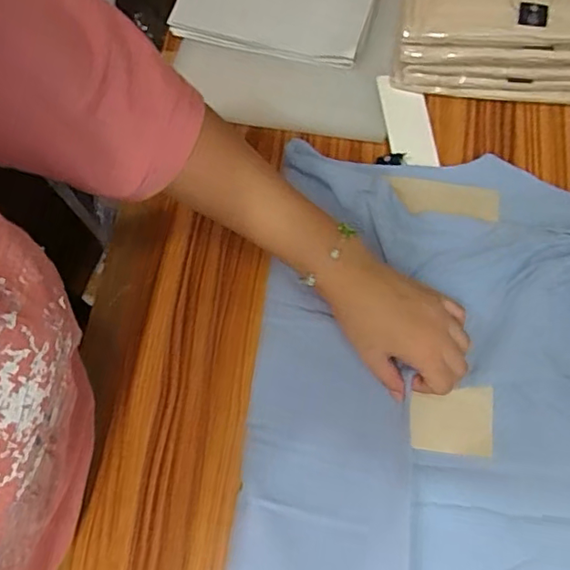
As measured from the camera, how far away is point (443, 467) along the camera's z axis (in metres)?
0.445

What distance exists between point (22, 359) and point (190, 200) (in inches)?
7.72

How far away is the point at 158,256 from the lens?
20.31 inches

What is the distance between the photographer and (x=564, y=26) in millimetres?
489

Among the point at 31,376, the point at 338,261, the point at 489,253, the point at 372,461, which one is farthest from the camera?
the point at 489,253

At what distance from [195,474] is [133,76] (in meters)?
0.303

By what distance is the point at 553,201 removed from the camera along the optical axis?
0.515 metres

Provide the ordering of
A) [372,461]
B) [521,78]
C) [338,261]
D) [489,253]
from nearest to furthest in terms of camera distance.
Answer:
[338,261] → [372,461] → [489,253] → [521,78]

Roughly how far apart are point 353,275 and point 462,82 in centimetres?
27.8

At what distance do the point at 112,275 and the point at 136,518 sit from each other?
216 millimetres

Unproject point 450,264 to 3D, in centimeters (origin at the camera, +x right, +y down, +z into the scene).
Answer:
(14.7, -1.8, 49.2)

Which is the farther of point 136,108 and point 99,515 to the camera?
point 99,515

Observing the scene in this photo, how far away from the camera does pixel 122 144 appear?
345 mm

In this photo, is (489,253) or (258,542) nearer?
(258,542)

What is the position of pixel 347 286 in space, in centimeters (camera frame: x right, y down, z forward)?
(4.6, 0.1, 40.7)

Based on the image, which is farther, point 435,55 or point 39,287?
point 435,55

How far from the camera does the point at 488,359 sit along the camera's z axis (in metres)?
0.464

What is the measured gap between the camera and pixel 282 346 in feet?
1.579

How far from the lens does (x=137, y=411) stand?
0.484m

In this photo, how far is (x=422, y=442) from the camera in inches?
17.84

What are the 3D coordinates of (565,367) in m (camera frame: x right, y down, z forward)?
(0.233, 0.069, 0.454)

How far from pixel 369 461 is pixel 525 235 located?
0.245 meters

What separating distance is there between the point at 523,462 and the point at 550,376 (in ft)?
0.244
